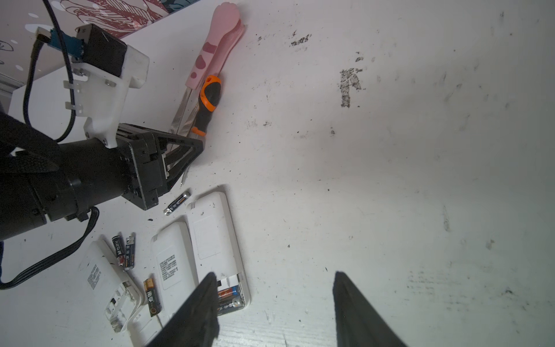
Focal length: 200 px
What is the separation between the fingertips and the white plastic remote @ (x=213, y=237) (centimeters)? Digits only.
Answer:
15.5
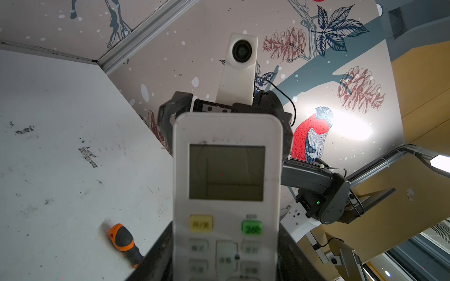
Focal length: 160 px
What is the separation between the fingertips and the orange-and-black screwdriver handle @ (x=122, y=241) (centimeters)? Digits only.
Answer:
26.3
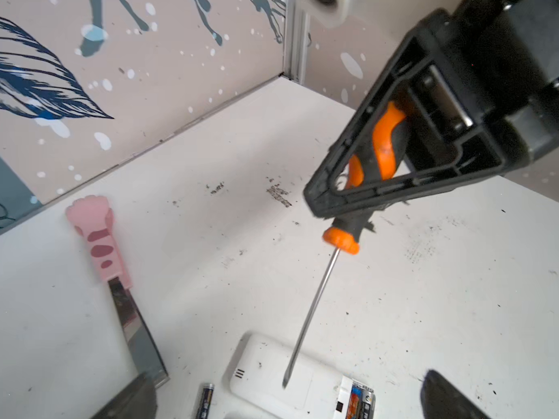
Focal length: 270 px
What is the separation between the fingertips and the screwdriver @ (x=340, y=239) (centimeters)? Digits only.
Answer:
6.7
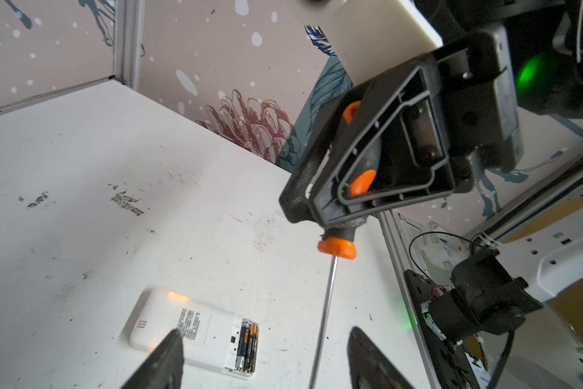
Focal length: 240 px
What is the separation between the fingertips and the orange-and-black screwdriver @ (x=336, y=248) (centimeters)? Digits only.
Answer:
5.1
